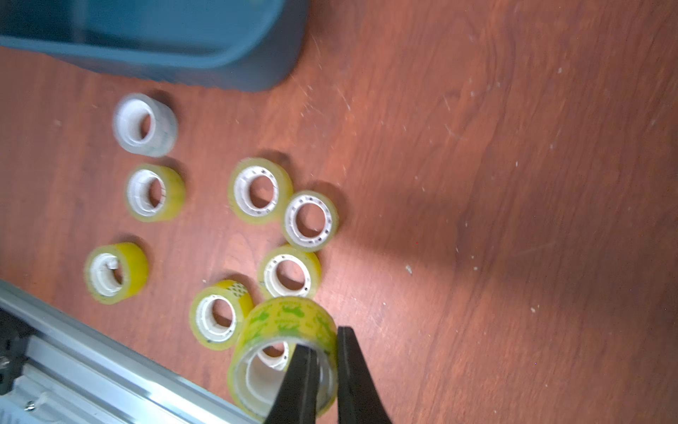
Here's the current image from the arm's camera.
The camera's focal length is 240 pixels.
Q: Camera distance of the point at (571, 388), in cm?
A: About 16.4 centimeters.
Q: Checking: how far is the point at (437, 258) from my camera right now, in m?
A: Somewhere near 0.176 meters.
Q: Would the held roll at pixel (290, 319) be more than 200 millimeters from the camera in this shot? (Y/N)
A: N.
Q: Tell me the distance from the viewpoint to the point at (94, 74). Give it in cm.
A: Depth: 22.3 centimeters.
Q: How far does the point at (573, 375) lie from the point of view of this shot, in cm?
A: 16.3 centimeters from the camera.
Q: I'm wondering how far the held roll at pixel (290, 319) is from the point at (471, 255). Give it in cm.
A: Just about 14.7 centimeters.
